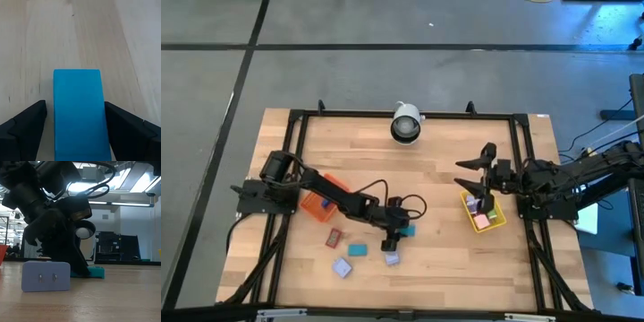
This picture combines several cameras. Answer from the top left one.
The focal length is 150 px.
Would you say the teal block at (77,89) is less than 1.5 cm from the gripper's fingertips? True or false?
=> false
